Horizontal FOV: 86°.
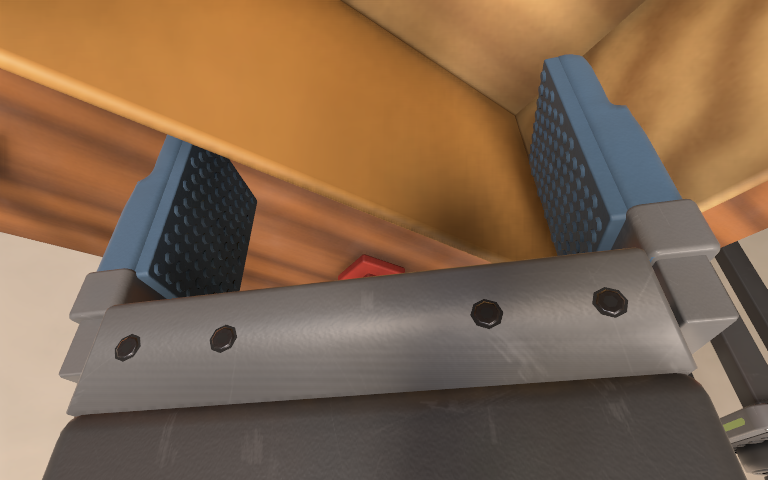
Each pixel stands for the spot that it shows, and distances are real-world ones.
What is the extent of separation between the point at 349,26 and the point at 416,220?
3.10 inches

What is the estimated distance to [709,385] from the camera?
1514mm

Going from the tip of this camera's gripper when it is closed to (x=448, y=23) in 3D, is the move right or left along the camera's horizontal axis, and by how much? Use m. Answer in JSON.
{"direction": "right", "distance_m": 0.027}

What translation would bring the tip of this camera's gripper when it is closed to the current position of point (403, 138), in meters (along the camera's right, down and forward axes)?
(0.008, -0.001, 0.000)

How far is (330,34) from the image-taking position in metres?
0.133

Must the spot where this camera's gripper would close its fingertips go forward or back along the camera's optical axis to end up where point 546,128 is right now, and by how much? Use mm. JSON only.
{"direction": "back", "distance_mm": 19}

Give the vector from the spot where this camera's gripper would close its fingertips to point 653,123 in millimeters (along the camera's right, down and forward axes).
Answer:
(89, -7, 5)

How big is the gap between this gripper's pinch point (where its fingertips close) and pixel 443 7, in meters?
0.064

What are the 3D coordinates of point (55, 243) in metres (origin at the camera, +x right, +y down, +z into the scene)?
(-0.231, 0.002, 0.291)

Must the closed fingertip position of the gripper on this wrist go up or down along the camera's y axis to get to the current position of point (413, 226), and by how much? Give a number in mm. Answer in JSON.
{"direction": "down", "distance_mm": 27}

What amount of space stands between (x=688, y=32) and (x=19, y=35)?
0.175 meters

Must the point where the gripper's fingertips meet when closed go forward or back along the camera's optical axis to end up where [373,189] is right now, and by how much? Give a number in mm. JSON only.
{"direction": "back", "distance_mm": 20}

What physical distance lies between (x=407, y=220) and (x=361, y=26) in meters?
0.083

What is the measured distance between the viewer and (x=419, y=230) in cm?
11.3

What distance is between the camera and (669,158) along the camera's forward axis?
0.125m

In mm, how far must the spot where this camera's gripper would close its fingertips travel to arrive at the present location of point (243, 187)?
48

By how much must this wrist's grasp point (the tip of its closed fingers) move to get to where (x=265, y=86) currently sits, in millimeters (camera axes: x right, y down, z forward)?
(-27, -8, -25)

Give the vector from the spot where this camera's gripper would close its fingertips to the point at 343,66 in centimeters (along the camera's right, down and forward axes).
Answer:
(-1.0, -2.3, 0.1)

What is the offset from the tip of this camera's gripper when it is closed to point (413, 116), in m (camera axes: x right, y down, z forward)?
(0.012, -0.011, 0.011)

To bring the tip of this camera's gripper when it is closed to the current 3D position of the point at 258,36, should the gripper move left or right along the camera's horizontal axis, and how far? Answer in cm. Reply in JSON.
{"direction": "left", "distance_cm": 3.1}
